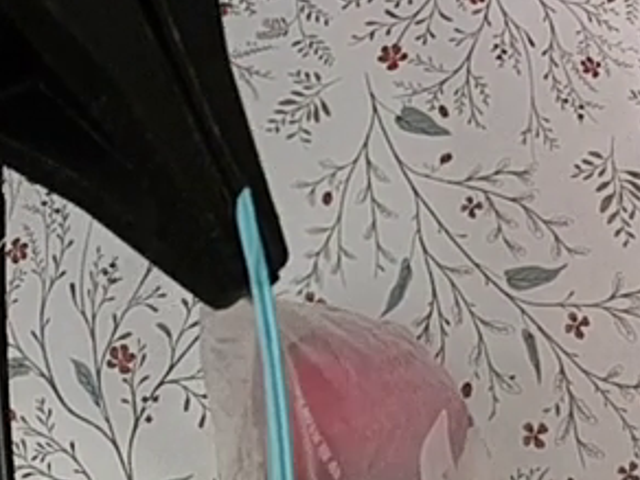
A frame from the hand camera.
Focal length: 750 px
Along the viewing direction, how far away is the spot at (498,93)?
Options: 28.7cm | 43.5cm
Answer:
43.5cm
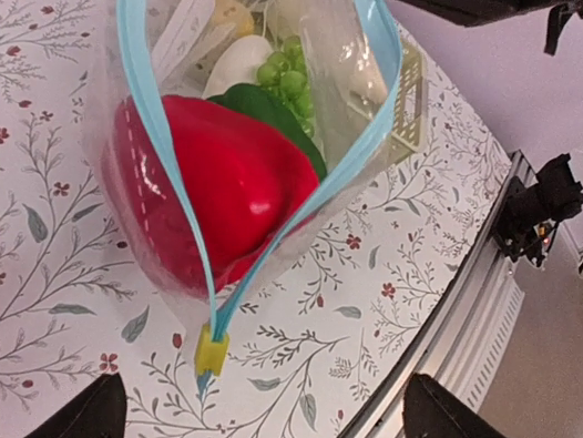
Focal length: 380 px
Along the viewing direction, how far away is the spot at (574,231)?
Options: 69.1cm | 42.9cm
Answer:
69.1cm
